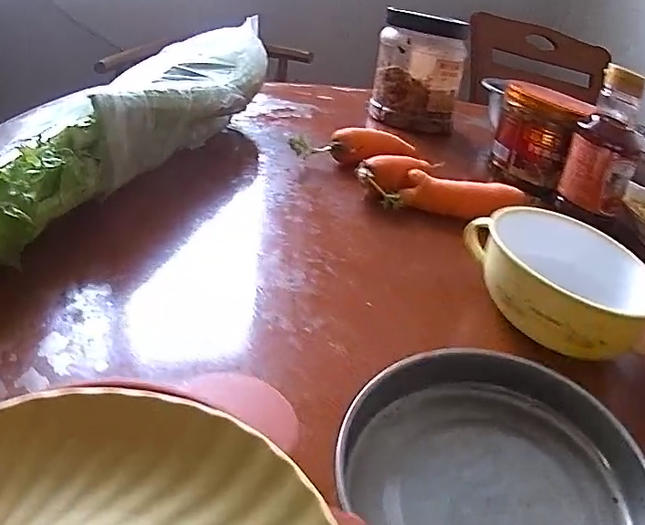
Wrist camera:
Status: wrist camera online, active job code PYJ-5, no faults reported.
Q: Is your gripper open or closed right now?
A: I can't tell, because no gripper fingers can be clearly made out in the view.
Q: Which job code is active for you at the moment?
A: PYJ-5
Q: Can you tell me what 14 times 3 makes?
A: 42
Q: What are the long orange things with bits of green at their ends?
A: They are carrots.
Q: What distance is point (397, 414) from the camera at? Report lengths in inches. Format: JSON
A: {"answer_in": 8.7}
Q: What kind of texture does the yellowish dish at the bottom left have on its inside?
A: Its inside has a ridged, fluted texture.
